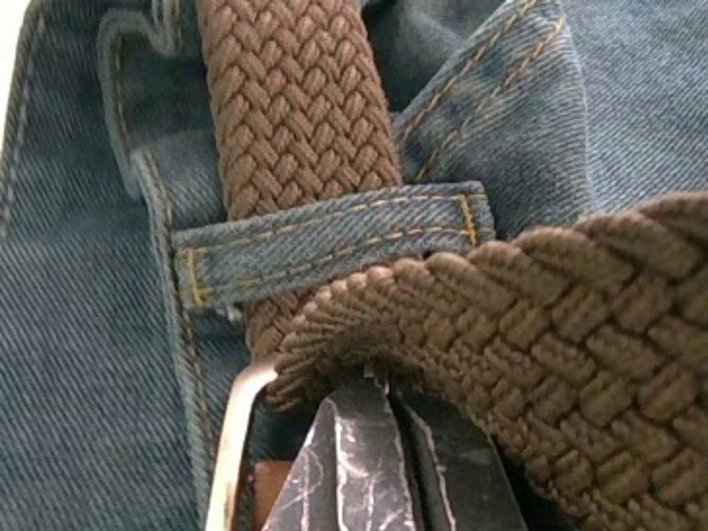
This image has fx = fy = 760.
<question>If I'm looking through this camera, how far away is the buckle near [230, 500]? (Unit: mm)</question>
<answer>98 mm.</answer>
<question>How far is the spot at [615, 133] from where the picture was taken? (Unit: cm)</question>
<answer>Depth: 14.5 cm.</answer>
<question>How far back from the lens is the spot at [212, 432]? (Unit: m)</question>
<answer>0.112 m, roughly.</answer>
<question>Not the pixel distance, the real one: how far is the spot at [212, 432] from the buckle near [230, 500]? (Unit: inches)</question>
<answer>About 0.6 in.</answer>
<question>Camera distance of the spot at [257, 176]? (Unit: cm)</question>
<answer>Around 11.9 cm.</answer>
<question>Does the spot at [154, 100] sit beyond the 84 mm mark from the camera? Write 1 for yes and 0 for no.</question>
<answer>1</answer>
